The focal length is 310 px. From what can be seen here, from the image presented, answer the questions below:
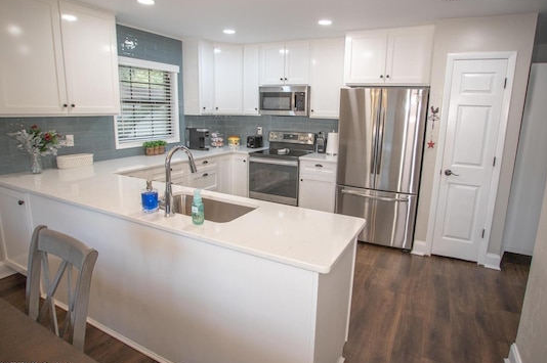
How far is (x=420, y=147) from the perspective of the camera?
314cm

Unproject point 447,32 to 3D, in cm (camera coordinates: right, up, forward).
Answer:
(168, 145, 288)

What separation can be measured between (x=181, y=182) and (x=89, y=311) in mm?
1687

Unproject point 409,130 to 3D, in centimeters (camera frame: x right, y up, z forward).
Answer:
(141, 53, 314)

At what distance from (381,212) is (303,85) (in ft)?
6.30

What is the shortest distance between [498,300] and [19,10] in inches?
175

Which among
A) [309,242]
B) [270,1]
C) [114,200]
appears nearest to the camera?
[309,242]

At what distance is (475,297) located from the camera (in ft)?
8.48

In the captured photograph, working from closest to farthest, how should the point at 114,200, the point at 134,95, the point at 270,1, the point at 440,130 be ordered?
the point at 114,200, the point at 270,1, the point at 440,130, the point at 134,95

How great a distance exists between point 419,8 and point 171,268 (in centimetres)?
282

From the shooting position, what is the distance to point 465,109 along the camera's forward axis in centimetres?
293

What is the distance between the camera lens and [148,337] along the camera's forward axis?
193 cm

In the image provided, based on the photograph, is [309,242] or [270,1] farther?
[270,1]

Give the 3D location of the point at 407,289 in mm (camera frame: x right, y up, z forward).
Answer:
(1165, -940, 2685)

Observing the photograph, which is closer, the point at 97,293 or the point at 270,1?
the point at 97,293

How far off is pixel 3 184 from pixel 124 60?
1.73m

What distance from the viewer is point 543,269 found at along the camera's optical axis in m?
1.56

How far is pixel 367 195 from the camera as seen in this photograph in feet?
11.4

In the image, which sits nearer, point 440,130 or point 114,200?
point 114,200

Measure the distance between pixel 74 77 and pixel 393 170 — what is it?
321cm

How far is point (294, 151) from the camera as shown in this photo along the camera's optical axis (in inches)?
179

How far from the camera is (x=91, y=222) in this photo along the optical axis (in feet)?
6.66

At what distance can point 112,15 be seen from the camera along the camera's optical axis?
299 centimetres
